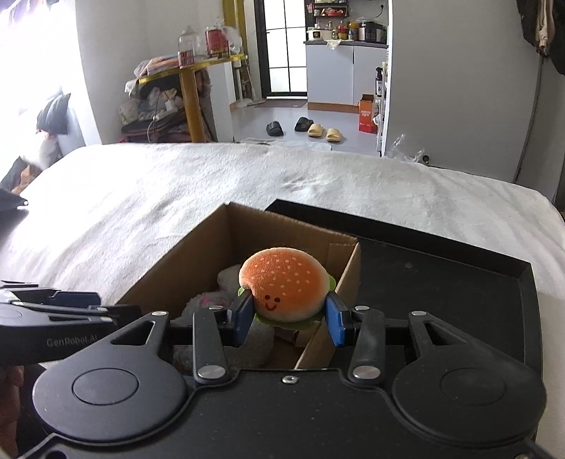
Of the two, the point at <231, 172> and the point at <125, 258>, the farther is the point at <231, 172>.
Seen from the camera, of the point at <504, 295> and the point at <229, 117> the further one is the point at <229, 117>.
The point at <170, 311> lies at roughly 23.4 cm from the camera.
Of the point at <208, 201> and the point at <116, 126>, the camera is farther from the point at <116, 126>.
